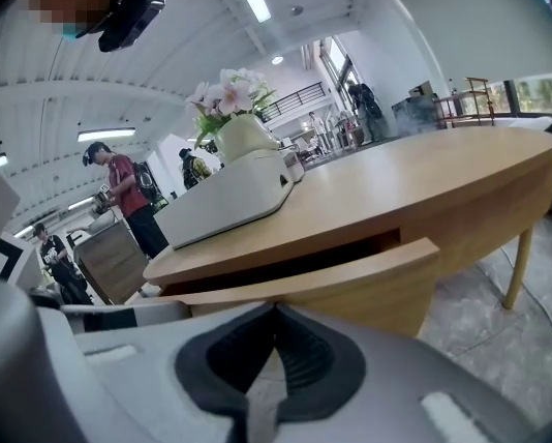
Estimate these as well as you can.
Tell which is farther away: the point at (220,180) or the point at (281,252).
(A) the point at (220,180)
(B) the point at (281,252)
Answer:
A
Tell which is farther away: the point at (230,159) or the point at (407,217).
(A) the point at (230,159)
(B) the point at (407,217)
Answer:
A
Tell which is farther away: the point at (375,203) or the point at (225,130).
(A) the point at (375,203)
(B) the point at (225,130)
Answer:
B
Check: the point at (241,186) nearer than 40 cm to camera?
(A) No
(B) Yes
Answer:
B
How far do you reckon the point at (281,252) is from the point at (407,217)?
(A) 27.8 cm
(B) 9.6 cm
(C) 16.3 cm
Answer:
B
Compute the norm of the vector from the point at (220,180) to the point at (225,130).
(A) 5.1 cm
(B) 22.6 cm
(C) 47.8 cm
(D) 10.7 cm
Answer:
D
